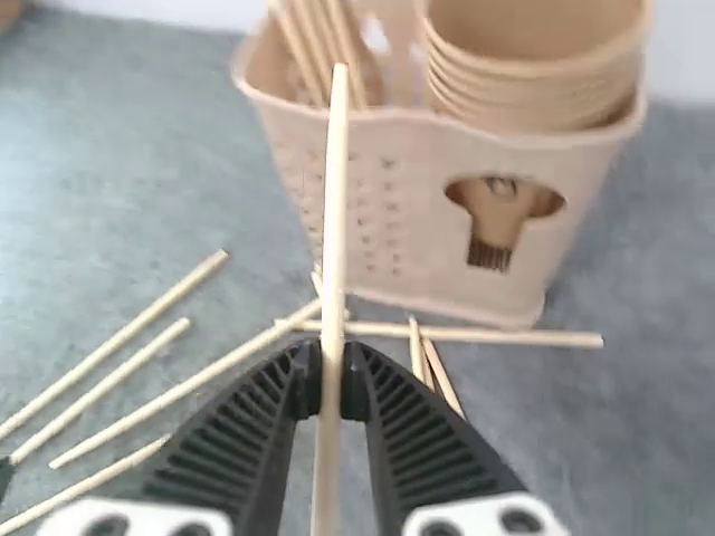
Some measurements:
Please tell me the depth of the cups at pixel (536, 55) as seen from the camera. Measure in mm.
206 millimeters.
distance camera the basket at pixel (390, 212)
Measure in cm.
23.0 centimeters.
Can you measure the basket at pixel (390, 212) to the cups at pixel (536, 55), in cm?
8.8 centimeters.
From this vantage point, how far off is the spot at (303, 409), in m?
0.116 meters.
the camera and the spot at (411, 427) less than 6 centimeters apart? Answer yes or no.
No.
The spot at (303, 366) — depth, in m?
0.117 meters.
